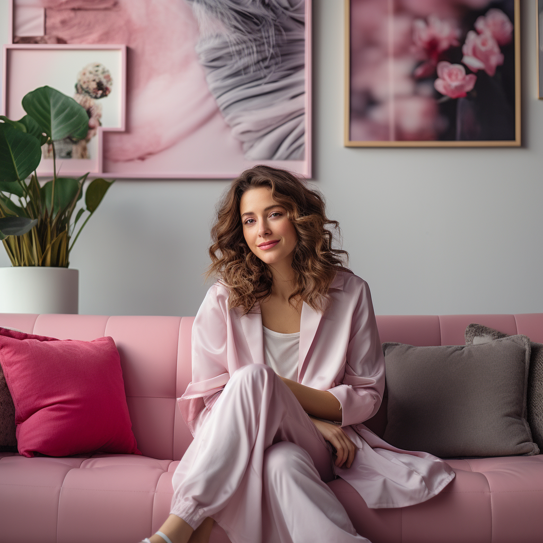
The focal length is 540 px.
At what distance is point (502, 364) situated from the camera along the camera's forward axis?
68.1 inches

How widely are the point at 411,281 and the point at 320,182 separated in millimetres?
608

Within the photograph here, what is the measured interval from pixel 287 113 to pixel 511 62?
1024 millimetres

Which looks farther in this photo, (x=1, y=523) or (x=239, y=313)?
(x=239, y=313)

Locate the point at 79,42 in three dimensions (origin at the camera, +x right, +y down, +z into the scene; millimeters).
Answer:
(-864, -1031, 2432)

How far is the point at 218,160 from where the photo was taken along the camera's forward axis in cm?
242

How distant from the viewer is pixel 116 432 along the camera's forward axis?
1.68m

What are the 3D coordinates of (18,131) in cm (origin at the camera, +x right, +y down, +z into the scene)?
(-93, -51, 199)

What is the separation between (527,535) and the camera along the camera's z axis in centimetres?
134

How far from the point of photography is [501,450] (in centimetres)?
163

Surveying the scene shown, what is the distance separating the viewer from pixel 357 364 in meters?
1.59

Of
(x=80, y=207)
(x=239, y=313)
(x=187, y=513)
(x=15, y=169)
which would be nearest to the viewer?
(x=187, y=513)

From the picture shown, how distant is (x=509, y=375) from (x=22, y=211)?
6.13ft

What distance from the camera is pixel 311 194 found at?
172cm

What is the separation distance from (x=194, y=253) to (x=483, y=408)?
136 cm

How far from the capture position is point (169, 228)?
244cm

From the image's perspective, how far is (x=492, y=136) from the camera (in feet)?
7.88

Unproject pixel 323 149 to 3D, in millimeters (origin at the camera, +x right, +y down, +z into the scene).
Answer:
(233, -550, 2436)

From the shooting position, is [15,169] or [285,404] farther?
[15,169]

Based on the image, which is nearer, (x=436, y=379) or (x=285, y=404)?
(x=285, y=404)

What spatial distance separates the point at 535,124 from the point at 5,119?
7.30 feet

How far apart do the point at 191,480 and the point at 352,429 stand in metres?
0.55

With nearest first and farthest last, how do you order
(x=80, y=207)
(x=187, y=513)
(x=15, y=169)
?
(x=187, y=513) < (x=15, y=169) < (x=80, y=207)
